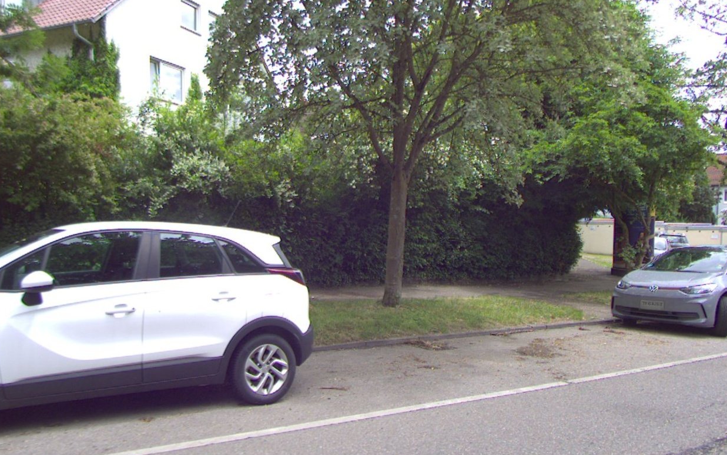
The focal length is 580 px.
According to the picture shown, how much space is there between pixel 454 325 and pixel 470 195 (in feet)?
27.8

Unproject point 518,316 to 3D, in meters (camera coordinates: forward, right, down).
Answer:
(10.63, 2.75, 1.54)

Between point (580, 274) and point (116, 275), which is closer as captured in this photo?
point (116, 275)

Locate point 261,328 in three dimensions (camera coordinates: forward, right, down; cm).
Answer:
(528, -95, 89)

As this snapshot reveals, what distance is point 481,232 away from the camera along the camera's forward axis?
55.9ft

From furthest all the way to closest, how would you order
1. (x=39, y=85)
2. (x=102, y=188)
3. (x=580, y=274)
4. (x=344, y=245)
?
(x=580, y=274)
(x=344, y=245)
(x=102, y=188)
(x=39, y=85)

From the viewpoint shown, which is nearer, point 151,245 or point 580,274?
point 151,245

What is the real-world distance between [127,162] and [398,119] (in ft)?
18.8

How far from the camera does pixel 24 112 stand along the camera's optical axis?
9.37 metres

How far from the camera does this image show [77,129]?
9.95 m

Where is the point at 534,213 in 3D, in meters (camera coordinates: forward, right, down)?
(18.91, 5.35, -0.42)

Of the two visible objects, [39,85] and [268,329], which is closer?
[268,329]

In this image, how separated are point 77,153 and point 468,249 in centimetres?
1045

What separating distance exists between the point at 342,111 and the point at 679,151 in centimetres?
939

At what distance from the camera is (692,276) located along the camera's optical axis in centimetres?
1064

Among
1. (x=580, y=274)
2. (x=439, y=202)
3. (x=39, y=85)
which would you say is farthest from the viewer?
(x=580, y=274)

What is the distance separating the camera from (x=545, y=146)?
15.5m

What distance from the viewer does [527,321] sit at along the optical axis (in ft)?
34.4

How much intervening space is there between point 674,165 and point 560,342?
9239mm

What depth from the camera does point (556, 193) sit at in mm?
18380

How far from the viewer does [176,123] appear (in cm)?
1208

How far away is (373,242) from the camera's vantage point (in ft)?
47.2

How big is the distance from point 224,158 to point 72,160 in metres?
3.01
